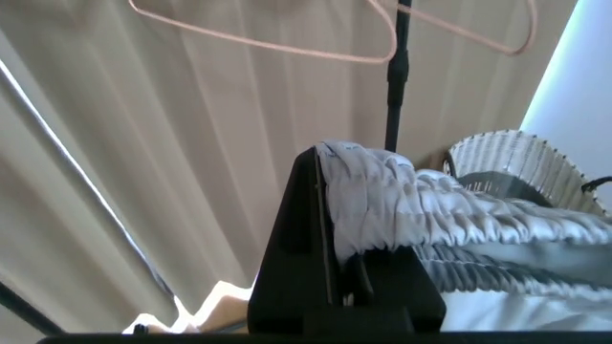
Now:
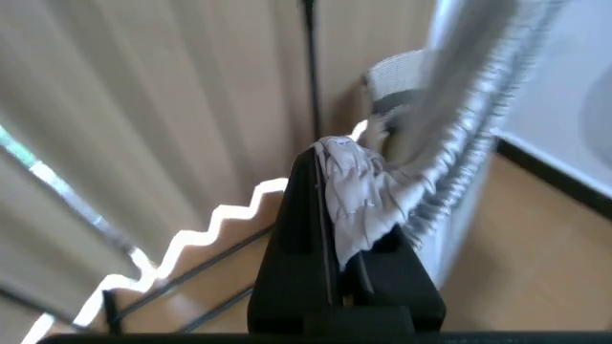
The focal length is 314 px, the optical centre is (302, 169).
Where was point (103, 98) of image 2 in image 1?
[176, 146]
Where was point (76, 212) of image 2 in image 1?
[128, 248]
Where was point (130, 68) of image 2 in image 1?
[207, 120]
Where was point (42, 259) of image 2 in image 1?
[90, 286]
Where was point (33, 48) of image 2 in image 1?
[126, 96]
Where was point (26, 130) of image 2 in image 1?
[102, 168]
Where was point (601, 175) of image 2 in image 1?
out of view
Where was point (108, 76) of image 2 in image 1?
[185, 126]
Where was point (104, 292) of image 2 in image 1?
[137, 329]
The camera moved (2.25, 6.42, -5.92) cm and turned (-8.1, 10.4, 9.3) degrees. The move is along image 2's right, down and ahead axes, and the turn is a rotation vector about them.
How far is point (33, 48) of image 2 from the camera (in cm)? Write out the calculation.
Match in image 1: (126, 96)
Lens distortion: small
Corrected for the turn = (126, 96) rotated by (8.1, -10.4, -9.3) degrees = (16, 74)
Disparity in y = 74 - 48 = 26 px
Pixels from centre = 74 - 169 = -95 px
Depth = (focal length * move down - pixels from centre * move ahead) / disparity = (314 * 6.42 - (-95) * (-5.92)) / 26 = (2015.88 - 562.4) / 26 = 1453.48 / 26 = 55.9 cm
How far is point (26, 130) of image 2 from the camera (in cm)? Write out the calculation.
Match in image 1: (102, 168)
Lens distortion: small
Corrected for the turn = (102, 168) rotated by (8.1, -10.4, -9.3) degrees = (9, 163)
Disparity in y = 163 - 130 = 33 px
Pixels from centre = 163 - 169 = -6 px
Depth = (focal length * move down - pixels from centre * move ahead) / disparity = (314 * 6.42 - (-6) * (-5.92)) / 33 = (2015.88 - 35.52) / 33 = 1980.36 / 33 = 60.0 cm
